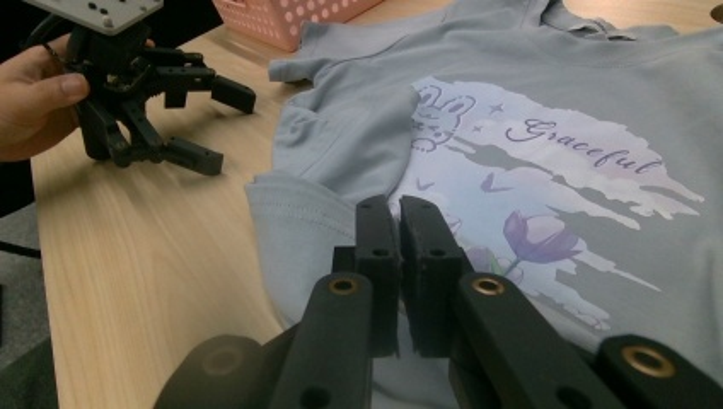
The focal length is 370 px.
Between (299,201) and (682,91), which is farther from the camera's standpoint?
(682,91)

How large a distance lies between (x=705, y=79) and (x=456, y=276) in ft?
0.804

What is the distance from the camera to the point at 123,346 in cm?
20.8

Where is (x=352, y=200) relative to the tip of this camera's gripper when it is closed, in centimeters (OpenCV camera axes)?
(-1.4, -1.1, 11.5)

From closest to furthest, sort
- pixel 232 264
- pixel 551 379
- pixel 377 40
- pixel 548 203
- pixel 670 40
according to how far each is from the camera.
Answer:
pixel 551 379 < pixel 548 203 < pixel 232 264 < pixel 670 40 < pixel 377 40

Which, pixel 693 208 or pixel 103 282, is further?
pixel 103 282

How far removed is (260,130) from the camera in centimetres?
32.8

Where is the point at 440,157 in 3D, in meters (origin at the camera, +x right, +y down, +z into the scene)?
(0.054, -0.032, 0.246)

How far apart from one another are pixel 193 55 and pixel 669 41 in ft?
1.224

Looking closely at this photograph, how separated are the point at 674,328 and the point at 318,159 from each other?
0.209 m

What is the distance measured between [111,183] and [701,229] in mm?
410

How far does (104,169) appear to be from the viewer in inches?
13.46

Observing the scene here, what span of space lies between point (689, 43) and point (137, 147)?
1.277 feet

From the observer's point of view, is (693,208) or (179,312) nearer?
(693,208)

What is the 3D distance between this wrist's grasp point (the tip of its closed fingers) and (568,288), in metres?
0.108

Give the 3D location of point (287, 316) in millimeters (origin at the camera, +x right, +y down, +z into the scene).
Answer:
(-35, 53, 178)

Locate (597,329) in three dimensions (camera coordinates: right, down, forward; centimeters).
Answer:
(10.0, 5.2, 15.4)

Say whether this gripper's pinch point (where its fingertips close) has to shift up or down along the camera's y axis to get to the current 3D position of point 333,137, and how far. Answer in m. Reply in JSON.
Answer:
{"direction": "up", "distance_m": 0.058}

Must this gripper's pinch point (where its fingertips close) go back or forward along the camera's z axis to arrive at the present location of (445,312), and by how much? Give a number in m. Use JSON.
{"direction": "back", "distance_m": 0.032}

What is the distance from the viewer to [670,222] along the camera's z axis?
0.178 metres

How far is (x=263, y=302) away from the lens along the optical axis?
207mm

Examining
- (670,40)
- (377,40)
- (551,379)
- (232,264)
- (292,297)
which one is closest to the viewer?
(551,379)

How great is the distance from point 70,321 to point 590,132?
0.345m

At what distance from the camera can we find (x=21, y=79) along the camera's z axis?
26.9 cm

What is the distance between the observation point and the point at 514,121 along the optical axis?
253 millimetres

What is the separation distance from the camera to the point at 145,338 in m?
0.208

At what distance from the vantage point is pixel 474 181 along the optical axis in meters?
0.226
